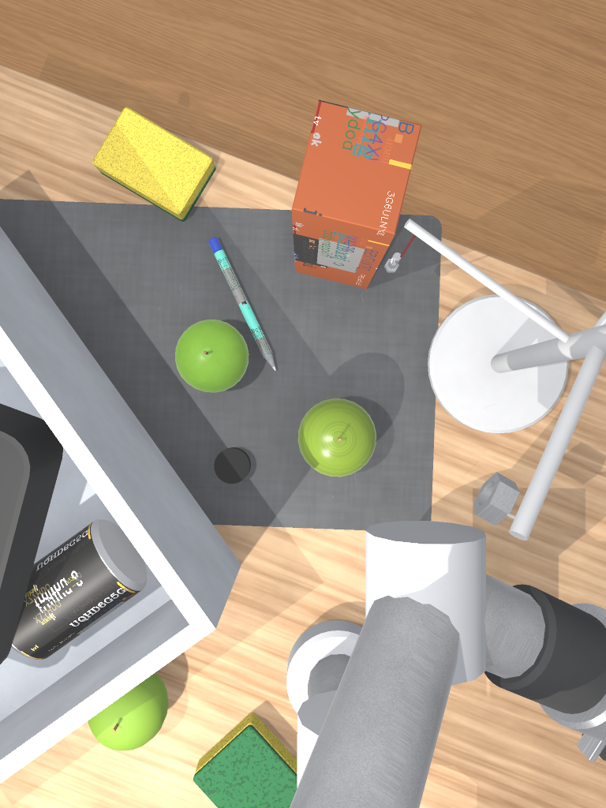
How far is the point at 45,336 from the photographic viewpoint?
487 mm

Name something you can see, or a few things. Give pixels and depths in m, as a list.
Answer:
- nut (497, 499): 0.358 m
- can (77, 588): 0.503 m

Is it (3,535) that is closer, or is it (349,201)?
(349,201)

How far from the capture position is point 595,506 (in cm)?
58.1

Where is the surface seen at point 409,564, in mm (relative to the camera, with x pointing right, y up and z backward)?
(58, -88, -335)

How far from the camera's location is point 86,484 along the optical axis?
57.8 centimetres

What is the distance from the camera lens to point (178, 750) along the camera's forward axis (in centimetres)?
57.9

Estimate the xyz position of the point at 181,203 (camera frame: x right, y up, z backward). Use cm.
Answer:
(-11.0, 18.3, -55.8)

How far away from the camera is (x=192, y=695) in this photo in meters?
0.58

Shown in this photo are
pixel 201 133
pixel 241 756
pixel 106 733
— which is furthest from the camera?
pixel 201 133

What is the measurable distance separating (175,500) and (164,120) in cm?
114.8

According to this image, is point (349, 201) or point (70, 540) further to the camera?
point (70, 540)

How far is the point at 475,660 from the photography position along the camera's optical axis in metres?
0.34

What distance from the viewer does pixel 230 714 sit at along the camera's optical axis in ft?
1.90

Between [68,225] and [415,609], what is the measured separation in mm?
473

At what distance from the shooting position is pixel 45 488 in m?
0.46

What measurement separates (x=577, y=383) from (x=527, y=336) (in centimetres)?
22.0

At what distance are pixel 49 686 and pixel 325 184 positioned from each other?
512 millimetres
